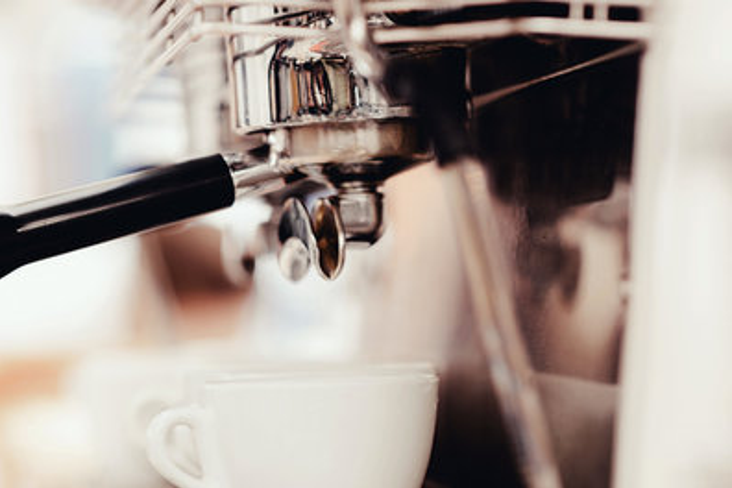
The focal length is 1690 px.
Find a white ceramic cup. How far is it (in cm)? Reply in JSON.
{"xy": [304, 450], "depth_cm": 59.7}
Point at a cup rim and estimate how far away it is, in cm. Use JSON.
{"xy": [324, 374], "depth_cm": 60.2}
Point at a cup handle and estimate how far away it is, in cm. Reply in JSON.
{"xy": [174, 470], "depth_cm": 63.6}
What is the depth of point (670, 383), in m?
0.550
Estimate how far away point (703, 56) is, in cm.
54.2
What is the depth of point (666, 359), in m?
0.550
